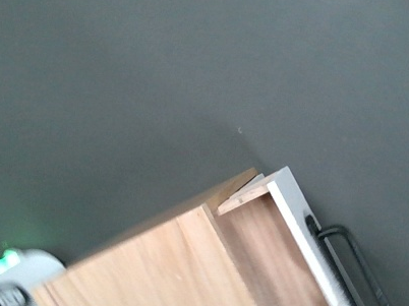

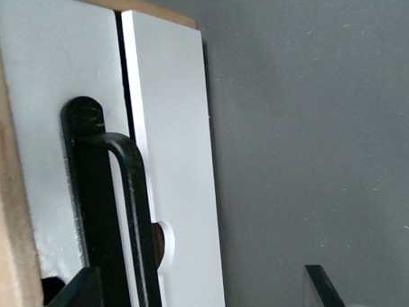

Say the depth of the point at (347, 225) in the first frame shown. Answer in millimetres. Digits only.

532

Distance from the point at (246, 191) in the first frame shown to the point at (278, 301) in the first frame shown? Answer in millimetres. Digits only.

139

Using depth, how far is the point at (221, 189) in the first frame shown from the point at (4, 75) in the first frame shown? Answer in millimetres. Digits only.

470

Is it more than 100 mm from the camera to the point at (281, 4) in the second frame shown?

yes

